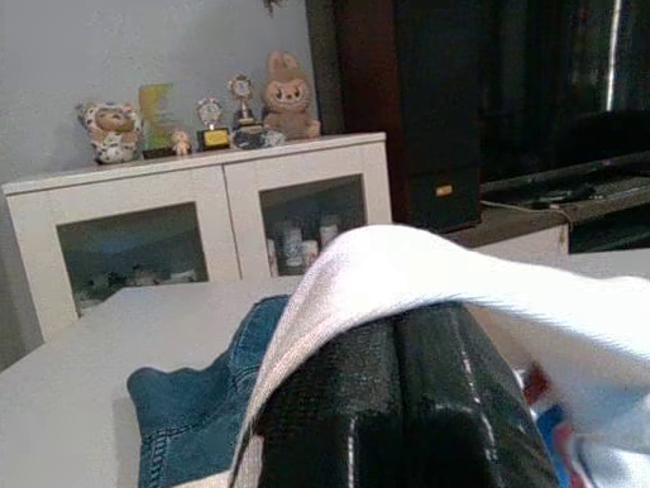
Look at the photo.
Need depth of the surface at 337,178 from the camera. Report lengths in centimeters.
It's roughly 111.4 centimeters from the lens.
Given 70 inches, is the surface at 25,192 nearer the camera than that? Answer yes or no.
yes
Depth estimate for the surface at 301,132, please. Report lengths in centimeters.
Maybe 135.3 centimeters.
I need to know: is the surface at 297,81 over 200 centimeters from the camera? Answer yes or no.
no
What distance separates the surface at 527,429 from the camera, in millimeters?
Estimated at 63 millimeters.
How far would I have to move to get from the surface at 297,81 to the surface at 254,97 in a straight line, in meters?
About 0.122 meters apart.
